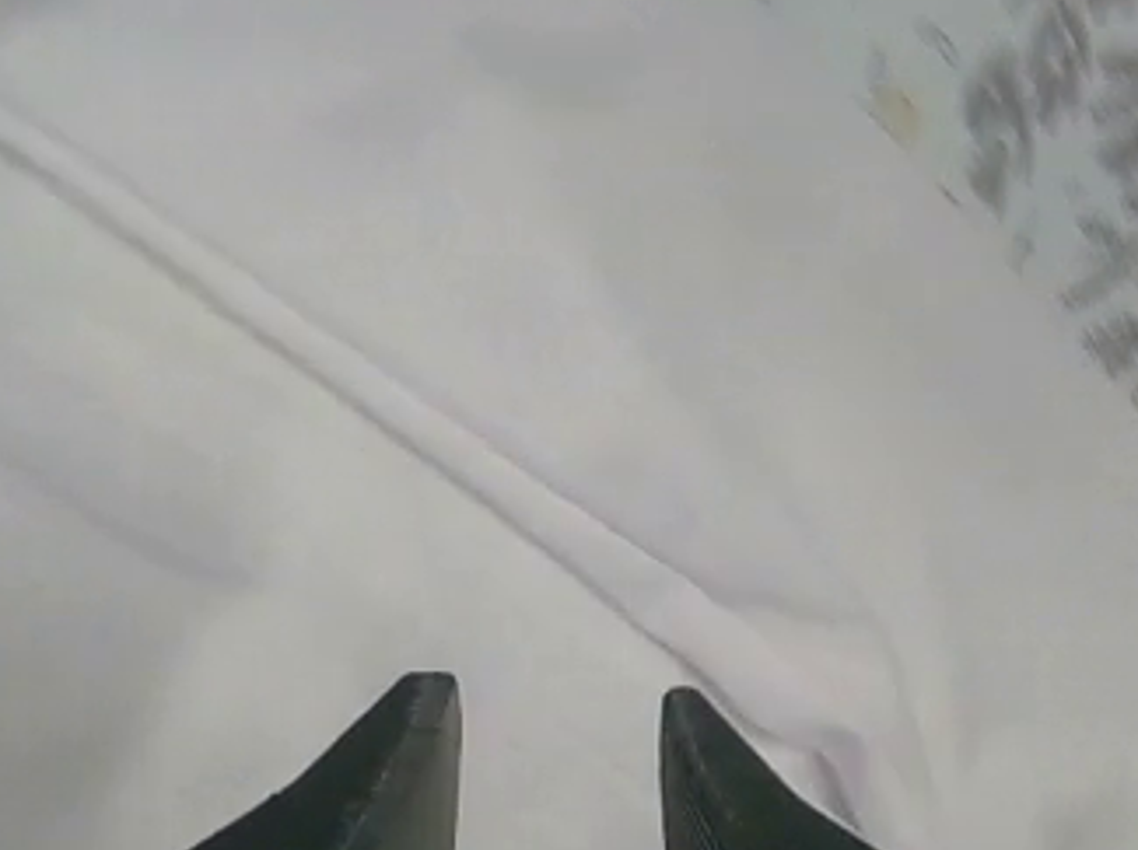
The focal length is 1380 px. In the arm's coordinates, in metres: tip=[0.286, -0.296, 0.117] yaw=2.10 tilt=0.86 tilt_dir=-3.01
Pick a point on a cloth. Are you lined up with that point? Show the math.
Cloth: pixel (302, 267)
Going straight down, the gripper lands at: (319, 591)
Error right in the picture ≈ -0.003 m
Error up in the picture ≈ 0.055 m
Picture right, in the arm's axes = (cos(yaw), sin(yaw)) = (cos(2.10), sin(2.10)) = (-0.505, 0.863)
Picture up, in the arm's axes = (-sin(yaw), cos(yaw)) = (-0.863, -0.505)
Move = error right × picture right + error up × picture up = -0.003 × (-0.505, 0.863) + 0.055 × (-0.863, -0.505) = (-0.046, -0.030) m
Goal = tip + move = (0.286, -0.296) + (-0.046, -0.030) = (0.240, -0.326) m
Distance to move = √((-0.046)² + (-0.030)²) = 0.055 m
Lined up (within 0.02 m)? 0.055 ≥ 0.02, so no
